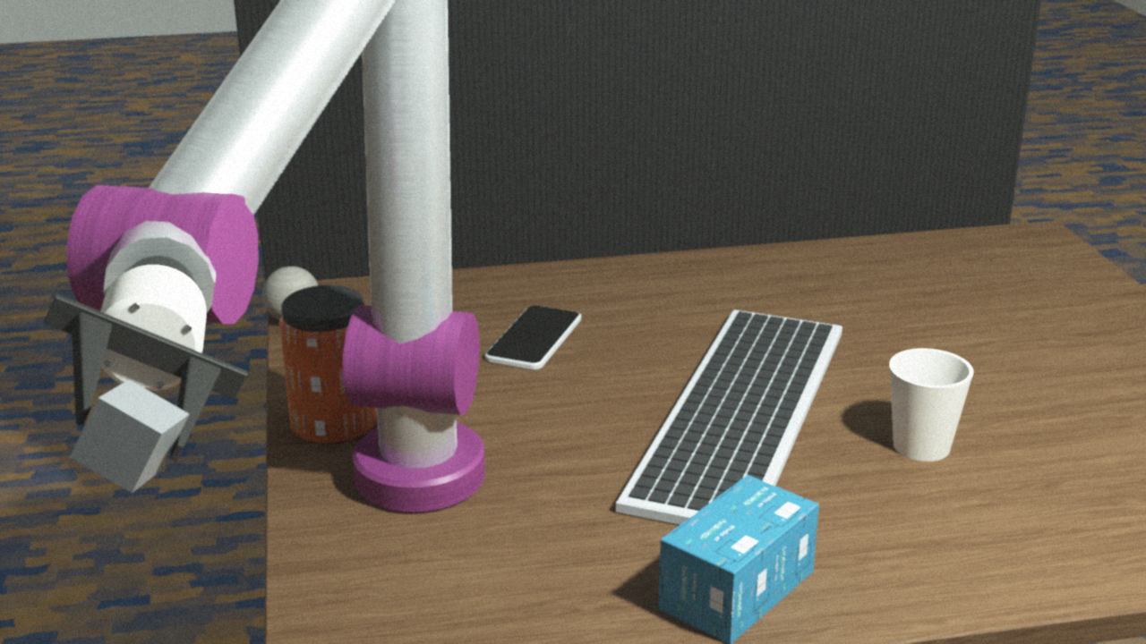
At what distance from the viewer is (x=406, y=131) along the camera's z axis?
3.994ft

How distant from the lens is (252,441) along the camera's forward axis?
2.883 m

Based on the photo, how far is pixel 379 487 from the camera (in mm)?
1326

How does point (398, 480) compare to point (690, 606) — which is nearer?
point (690, 606)

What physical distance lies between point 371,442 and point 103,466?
0.627 m

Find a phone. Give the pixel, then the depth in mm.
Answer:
(533, 337), 1638 mm

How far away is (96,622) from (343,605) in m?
1.328

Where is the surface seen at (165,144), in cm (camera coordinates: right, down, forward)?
(-129.0, -56.2, 450.7)

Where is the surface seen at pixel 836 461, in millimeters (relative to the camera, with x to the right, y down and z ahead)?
(261, 139, 1410)

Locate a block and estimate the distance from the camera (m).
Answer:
[129, 436], 0.752 m

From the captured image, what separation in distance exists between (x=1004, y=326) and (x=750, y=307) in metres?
0.298

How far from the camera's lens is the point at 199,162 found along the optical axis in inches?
40.85

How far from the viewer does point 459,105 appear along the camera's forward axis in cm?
189.1

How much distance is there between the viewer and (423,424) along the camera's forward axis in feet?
4.325

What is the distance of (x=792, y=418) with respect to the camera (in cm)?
146.0

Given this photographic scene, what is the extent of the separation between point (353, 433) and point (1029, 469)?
0.672 m

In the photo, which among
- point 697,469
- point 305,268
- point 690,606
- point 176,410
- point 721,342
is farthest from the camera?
point 305,268

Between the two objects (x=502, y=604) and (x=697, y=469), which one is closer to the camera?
(x=502, y=604)

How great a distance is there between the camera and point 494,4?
1841 mm
